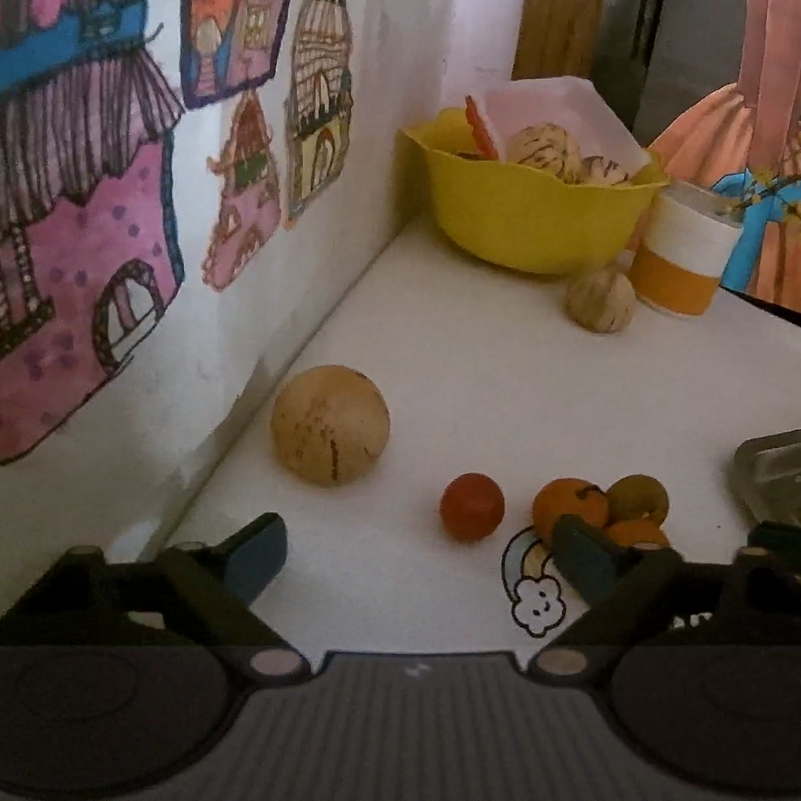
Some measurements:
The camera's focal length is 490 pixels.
1. In normalised coordinates running from -1 at the right edge to +1 at the left edge, is the white foam tray at column 547, row 110's horizontal coordinate positive or negative?
Negative.
2. Moving the white-and-orange cup the greatest distance sideways to touch a side border, which border, left or right, would it touch?
Left.
3. A caption banner slides in from one edge of the photo. From which edge, top or bottom, must it come to cover the large tan melon at column 330, row 426 before the white-and-orange cup?
Bottom.
4. If the two were slid sideways, each keeping its distance from the camera, until they overlapped in the picture, which of the greenish-brown fruit at column 639, row 495 or the white-and-orange cup would be partly hidden?
The white-and-orange cup.
5. Subtracting the camera distance of the small red fruit at column 472, row 507 from that of the small striped melon at column 601, row 301, is the result negative or positive?
Positive.
6. If a scanner swept across the photo starting from its right edge, which would it reach first, the small red fruit at column 472, row 507 or the white-and-orange cup?
The white-and-orange cup.
